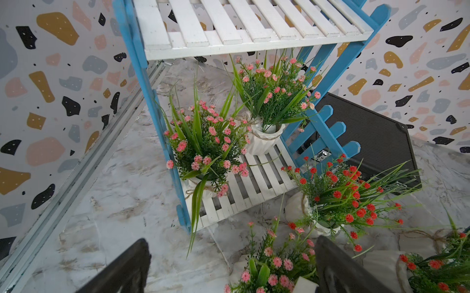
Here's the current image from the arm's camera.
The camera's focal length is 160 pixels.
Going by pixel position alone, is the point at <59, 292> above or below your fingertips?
Below
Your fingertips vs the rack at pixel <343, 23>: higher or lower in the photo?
Lower
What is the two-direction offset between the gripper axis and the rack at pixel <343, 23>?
132 millimeters to the right, 127 millimeters up
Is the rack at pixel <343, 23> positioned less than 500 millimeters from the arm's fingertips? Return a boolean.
True
